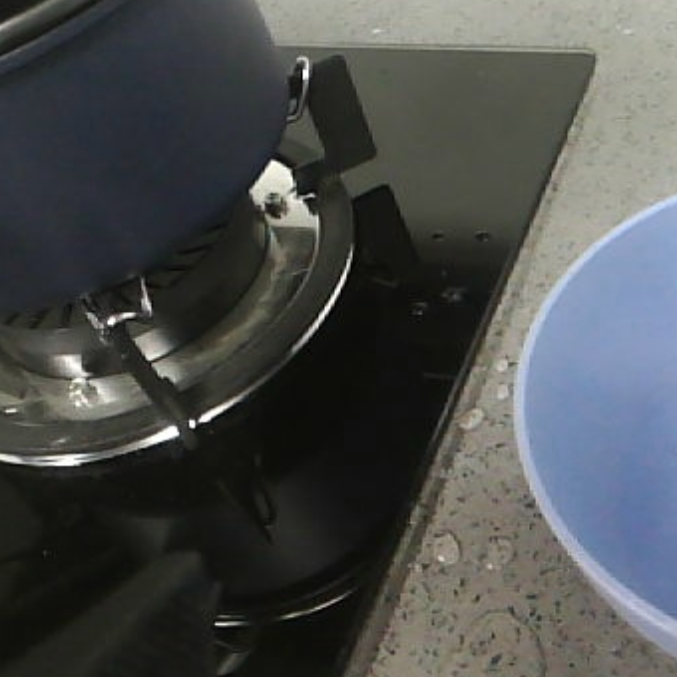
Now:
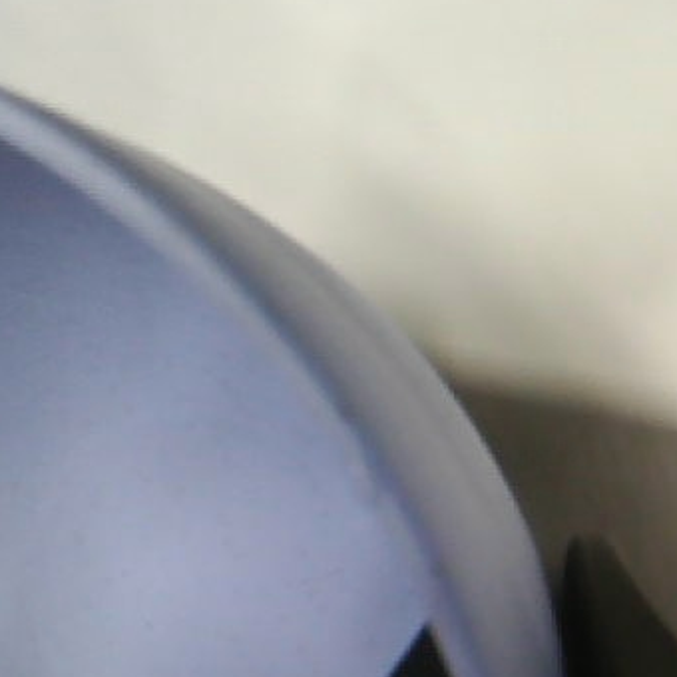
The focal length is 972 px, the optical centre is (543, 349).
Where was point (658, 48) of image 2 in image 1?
out of view
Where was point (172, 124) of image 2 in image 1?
out of view
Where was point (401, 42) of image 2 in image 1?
out of view
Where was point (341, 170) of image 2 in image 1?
out of view
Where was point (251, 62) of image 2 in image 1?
out of view
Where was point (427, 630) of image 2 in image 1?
on the gripper
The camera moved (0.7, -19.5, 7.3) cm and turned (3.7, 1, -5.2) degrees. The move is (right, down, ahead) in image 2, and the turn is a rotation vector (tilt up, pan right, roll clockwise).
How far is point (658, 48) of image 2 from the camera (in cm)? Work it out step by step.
Match in image 1: out of view, so can't triangulate
Depth by eye ≈ 34.8 cm
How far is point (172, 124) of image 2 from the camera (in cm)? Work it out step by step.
Match in image 1: out of view, so can't triangulate
Depth by eye ≈ 44.3 cm
